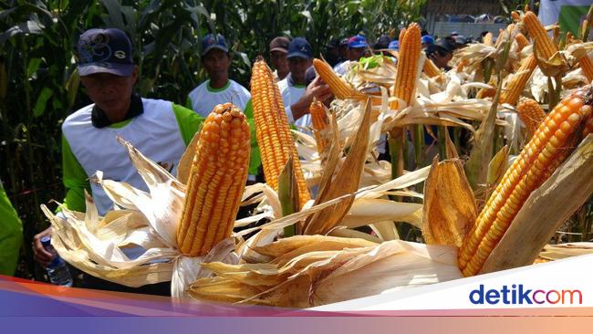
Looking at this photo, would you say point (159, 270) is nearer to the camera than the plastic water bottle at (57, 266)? Yep.
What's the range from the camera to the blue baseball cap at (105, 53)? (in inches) 113.9 in.
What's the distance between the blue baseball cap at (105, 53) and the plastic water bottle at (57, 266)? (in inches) 27.7 in.
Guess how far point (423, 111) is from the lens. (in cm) 255.7 cm.
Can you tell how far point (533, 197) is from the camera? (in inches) 63.8 in.
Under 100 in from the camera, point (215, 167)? Yep.
